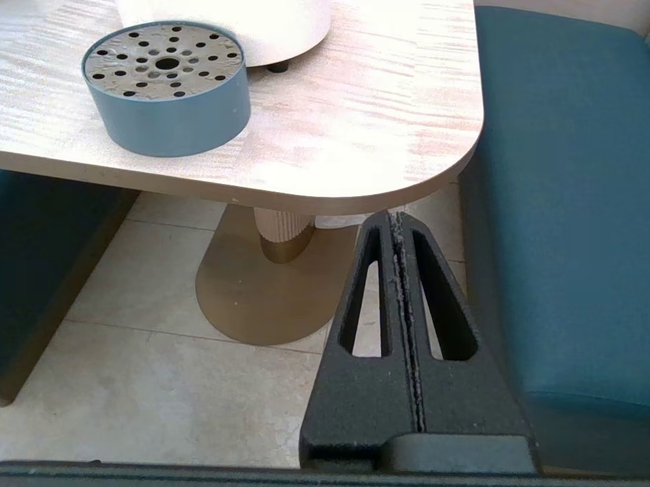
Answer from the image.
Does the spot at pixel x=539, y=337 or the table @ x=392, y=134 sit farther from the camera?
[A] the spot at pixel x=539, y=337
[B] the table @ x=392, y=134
A
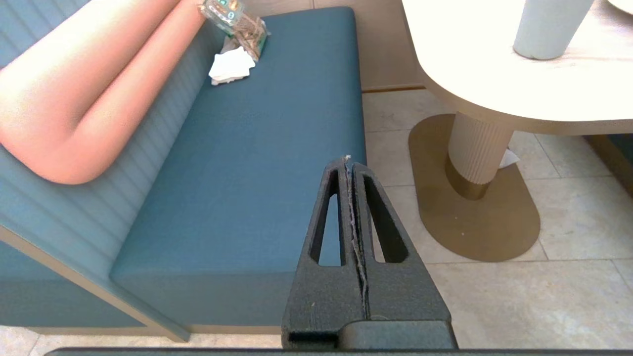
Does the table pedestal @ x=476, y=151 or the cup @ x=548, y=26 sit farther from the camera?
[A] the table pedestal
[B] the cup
A
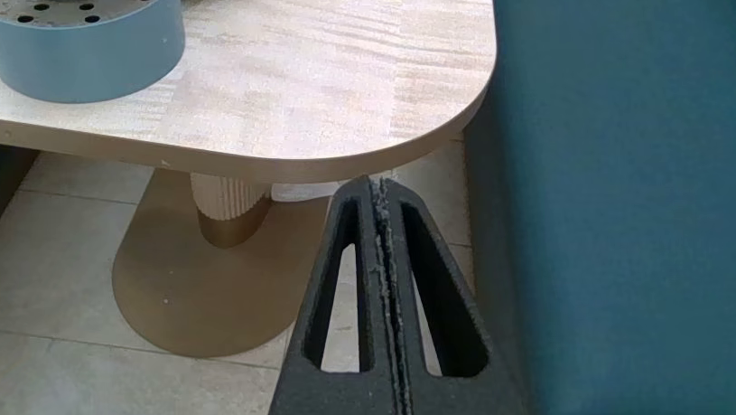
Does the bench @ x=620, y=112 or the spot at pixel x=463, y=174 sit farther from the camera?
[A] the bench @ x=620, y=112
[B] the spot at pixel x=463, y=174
B
